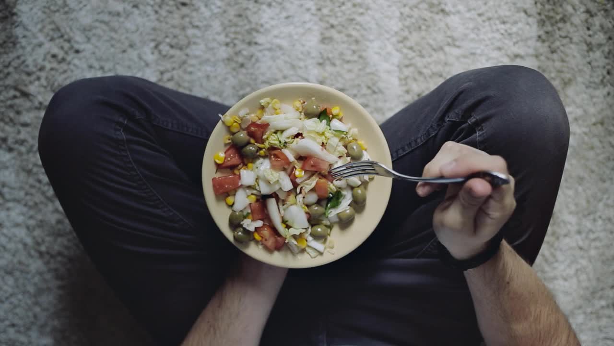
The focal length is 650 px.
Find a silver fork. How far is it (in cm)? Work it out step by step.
Pixel: (390, 173)
Opposite edges: (331, 169), (509, 180)
Span in pixels = sqrt((509 - 331)^2 + (180 - 169)^2) = 178 px
Actual span: about 18.7 cm
Depth = focal length * actual span / span in pixels = 650 * 18.7 / 178 = 68.3 cm
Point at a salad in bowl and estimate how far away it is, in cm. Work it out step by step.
Pixel: (289, 175)
Opposite edges: (284, 103), (295, 255)
Span in pixels = sqrt((295 - 284)^2 + (255 - 103)^2) = 152 px
Actual span: about 16.8 cm
Depth = focal length * actual span / span in pixels = 650 * 16.8 / 152 = 71.8 cm
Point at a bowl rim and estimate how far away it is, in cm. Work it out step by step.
Pixel: (372, 135)
Opposite edges: (260, 259), (342, 93)
Span in pixels = sqrt((342 - 260)^2 + (259 - 93)^2) = 185 px
Actual span: about 20.5 cm
Depth = focal length * actual span / span in pixels = 650 * 20.5 / 185 = 72.0 cm
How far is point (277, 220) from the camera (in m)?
0.719
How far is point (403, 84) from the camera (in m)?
0.988
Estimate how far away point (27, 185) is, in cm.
97.0
